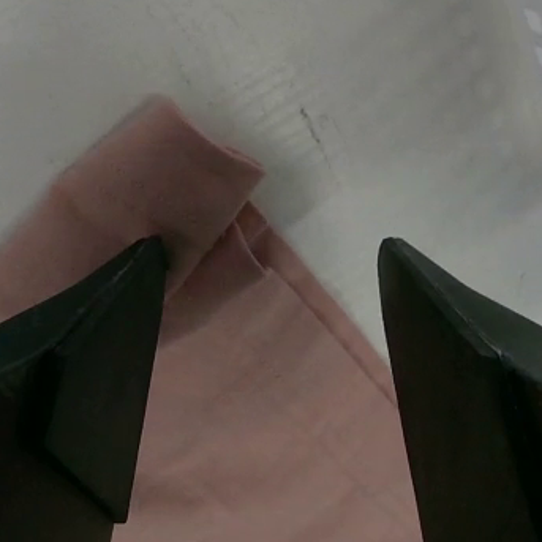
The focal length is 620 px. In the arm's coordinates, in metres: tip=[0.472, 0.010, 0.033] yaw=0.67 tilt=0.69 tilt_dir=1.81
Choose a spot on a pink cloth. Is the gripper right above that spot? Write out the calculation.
Pink cloth: at (272, 446)
Where the gripper would land: (249, 229)
Gap right in the image ≈ 0.010 m
Gap up in the image ≈ -0.076 m
Image right, in the arm's axes = (cos(yaw), sin(yaw)) = (cos(0.67), sin(0.67)) = (0.784, 0.621)
Image up, in the arm's axes = (-sin(yaw), cos(yaw)) = (-0.621, 0.784)
Move = gap right × image right + gap up × image up = 0.010 × (0.784, 0.621) + (-0.076) × (-0.621, 0.784) = (0.055, -0.053) m
New position = tip + move = (0.472, 0.010) + (0.055, -0.053) = (0.527, -0.043) m
Distance to move = √(0.055² + (-0.053)²) = 0.076 m
Lined up (within 0.02 m)? 0.076 ≥ 0.02, so no
